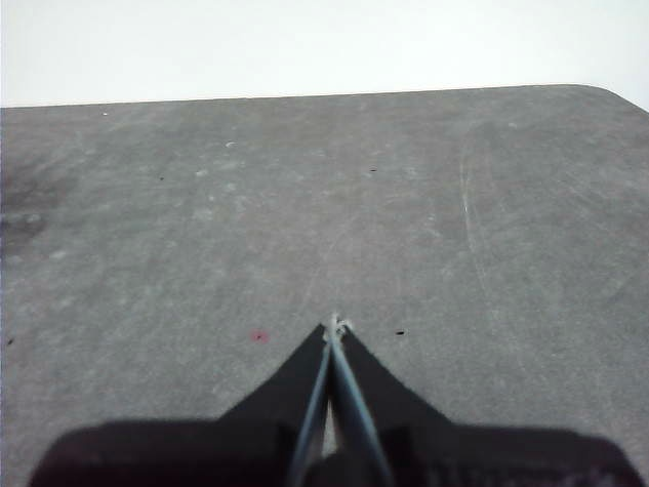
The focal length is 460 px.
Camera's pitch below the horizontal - 34°
